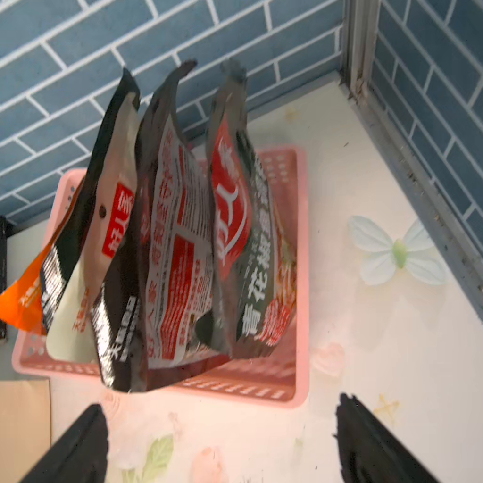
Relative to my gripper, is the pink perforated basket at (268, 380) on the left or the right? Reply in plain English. The lateral correction needed for the pink perforated basket is to the right.
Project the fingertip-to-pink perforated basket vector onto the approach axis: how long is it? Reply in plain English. Projected onto the approach axis, the distance from the fingertips to the pink perforated basket comes to 0.194 metres.
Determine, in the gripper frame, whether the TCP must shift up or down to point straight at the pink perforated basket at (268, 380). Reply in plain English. For pointing at the pink perforated basket at (268, 380), the required vertical shift in the gripper frame is down.
